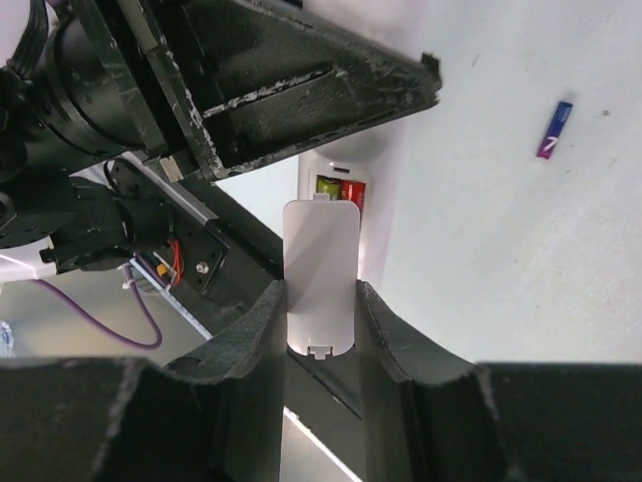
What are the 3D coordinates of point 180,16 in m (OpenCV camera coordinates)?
(-0.050, -0.077, 0.133)

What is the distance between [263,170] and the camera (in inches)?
16.49

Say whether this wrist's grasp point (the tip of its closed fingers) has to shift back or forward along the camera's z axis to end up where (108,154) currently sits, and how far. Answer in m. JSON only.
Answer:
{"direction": "forward", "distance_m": 0.041}

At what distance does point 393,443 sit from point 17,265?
1.215 ft

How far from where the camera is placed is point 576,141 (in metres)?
0.296

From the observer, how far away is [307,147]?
0.141 m

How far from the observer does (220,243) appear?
0.446 m

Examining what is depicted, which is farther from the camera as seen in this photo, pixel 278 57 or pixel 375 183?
pixel 375 183

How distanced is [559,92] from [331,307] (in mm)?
267

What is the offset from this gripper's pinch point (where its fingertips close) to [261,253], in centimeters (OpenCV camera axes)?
(-7.1, -0.5, 29.5)

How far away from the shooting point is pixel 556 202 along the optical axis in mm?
307

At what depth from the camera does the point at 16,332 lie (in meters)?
0.675

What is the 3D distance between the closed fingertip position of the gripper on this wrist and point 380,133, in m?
0.067

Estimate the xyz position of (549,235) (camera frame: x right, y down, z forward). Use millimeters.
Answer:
(180, -6, 313)

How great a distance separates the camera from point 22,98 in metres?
0.167

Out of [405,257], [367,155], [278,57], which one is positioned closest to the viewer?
[278,57]

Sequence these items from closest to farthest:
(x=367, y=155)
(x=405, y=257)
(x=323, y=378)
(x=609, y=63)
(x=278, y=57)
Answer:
1. (x=278, y=57)
2. (x=367, y=155)
3. (x=609, y=63)
4. (x=405, y=257)
5. (x=323, y=378)

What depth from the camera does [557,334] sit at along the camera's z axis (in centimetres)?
32.1

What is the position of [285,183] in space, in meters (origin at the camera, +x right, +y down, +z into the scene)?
(-0.042, -0.063, 0.409)

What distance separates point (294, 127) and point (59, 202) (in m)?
0.159

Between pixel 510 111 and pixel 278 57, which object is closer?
pixel 278 57

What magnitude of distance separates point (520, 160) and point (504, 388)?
1.066 feet

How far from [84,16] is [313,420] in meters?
0.414

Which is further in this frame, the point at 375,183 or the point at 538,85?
the point at 538,85

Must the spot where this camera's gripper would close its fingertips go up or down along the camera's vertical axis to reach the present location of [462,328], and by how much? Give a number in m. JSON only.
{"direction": "down", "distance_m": 0.060}

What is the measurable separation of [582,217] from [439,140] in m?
0.127

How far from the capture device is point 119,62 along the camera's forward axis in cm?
13.3
